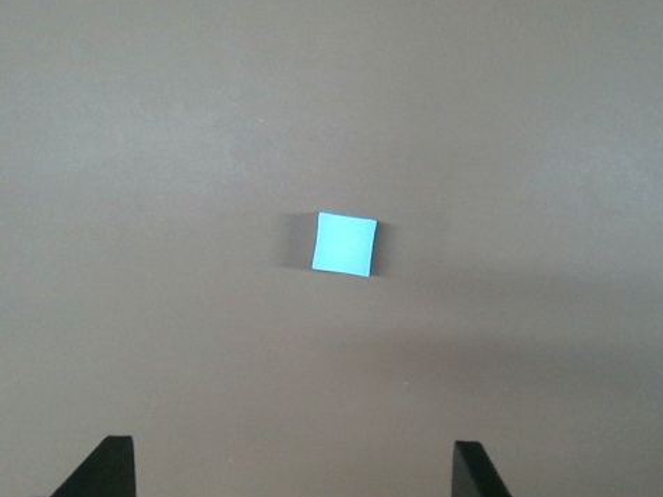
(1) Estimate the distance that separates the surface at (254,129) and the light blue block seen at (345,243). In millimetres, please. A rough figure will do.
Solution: About 171mm
